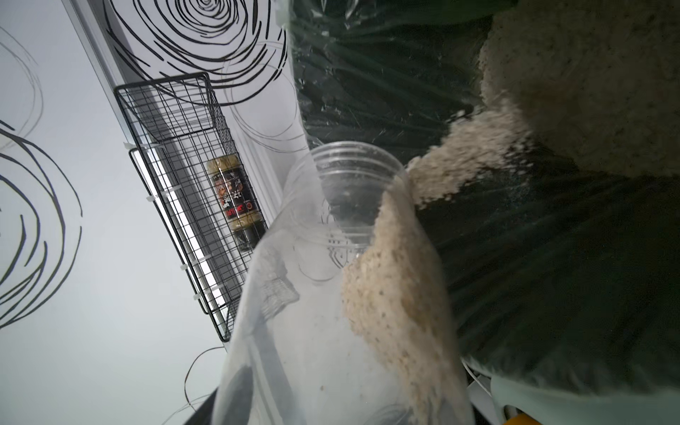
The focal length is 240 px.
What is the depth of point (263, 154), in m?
0.439
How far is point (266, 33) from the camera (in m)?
0.430
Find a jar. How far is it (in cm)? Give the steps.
Position in the image: (225, 169)
Edges: (222, 208), (253, 196)
Size in pixels = √((253 − 222)² + (208 − 196)²) = 33 px
Actual size ≈ 3.6 cm
Depth = focal length × actual size ÷ size in pixels = 240 × 3.6 ÷ 33 = 26.2 cm
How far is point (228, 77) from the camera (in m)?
0.414
